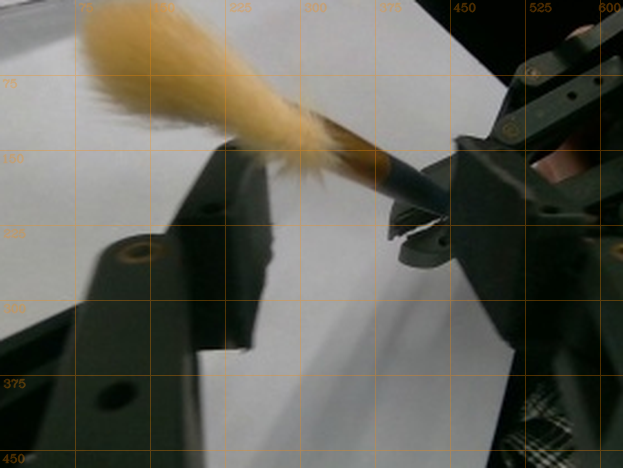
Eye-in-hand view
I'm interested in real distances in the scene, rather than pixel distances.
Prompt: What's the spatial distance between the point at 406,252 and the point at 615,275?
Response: 85mm.

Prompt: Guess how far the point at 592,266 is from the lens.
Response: 72mm.

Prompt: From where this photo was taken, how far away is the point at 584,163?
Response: 171mm.

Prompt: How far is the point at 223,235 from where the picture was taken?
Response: 82mm.

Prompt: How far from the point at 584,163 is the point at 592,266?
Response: 118mm.

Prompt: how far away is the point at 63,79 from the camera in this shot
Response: 223mm.

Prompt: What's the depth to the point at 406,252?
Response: 150mm.

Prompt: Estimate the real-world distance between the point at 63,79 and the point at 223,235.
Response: 186mm.

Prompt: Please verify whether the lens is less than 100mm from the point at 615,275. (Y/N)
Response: Y.

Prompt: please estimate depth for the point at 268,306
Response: 217mm.

